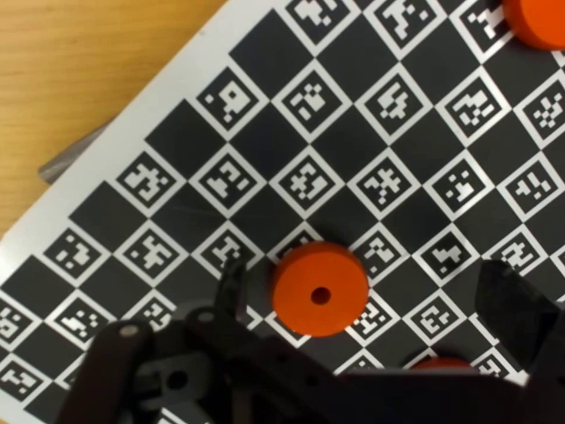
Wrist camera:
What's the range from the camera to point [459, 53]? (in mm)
Roughly 145 millimeters.
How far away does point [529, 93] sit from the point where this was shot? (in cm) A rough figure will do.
It's about 15 centimeters away.
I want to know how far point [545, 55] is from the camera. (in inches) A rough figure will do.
6 inches.
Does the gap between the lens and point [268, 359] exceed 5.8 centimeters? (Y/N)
Y.
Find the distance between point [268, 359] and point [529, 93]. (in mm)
Roughly 129 millimeters in a straight line.
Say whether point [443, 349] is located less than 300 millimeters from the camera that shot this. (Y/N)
Y.
